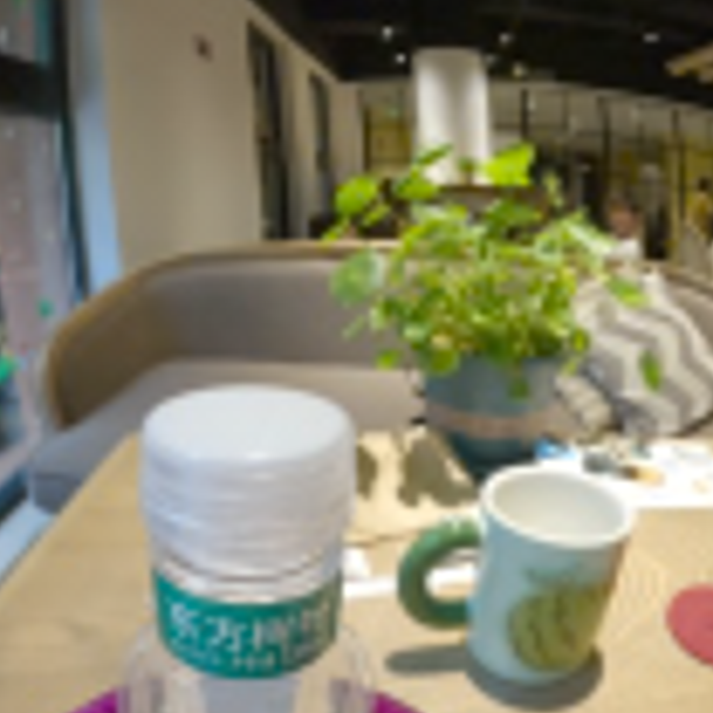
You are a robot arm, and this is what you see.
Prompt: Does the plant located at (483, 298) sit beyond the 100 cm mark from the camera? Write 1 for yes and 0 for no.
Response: 0

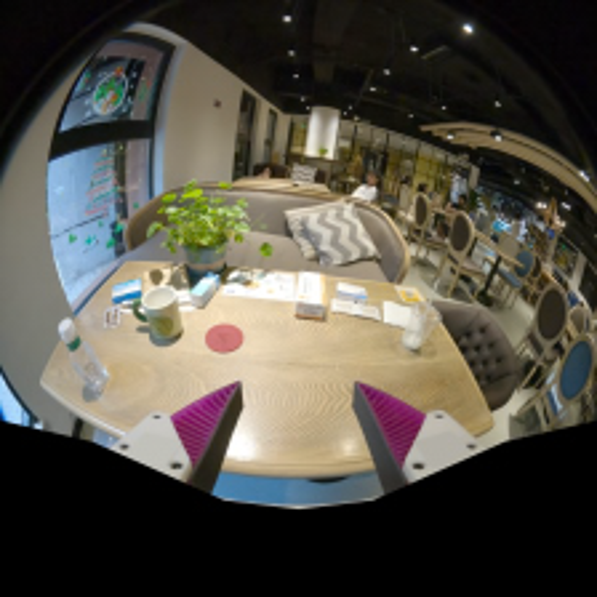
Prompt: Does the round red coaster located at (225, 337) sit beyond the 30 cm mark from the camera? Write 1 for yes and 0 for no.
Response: 1

